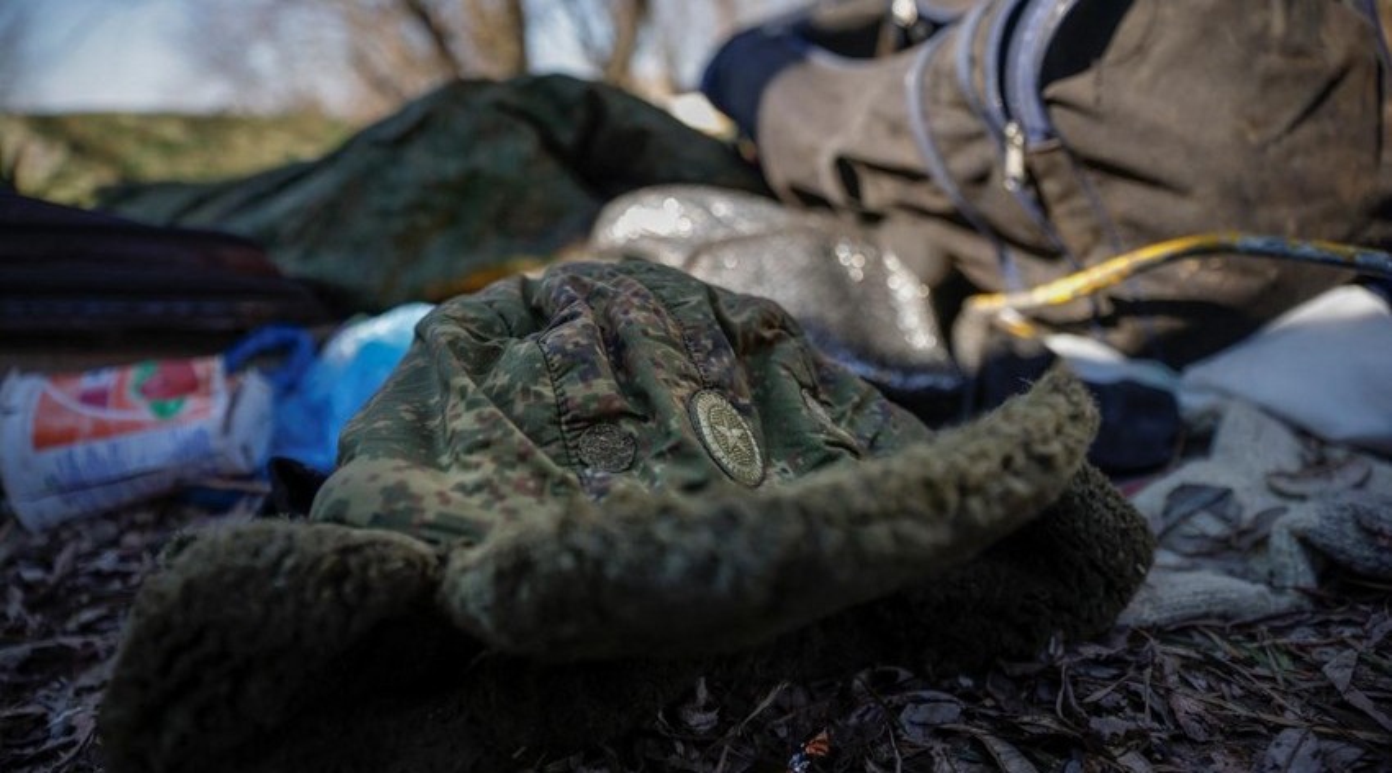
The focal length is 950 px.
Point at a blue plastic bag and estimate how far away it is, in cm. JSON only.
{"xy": [341, 385], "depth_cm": 45.6}
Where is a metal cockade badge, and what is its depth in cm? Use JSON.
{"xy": [727, 438], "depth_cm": 25.8}
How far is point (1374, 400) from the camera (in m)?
0.418
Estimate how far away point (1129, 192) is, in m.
0.453
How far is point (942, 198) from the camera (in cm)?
50.0
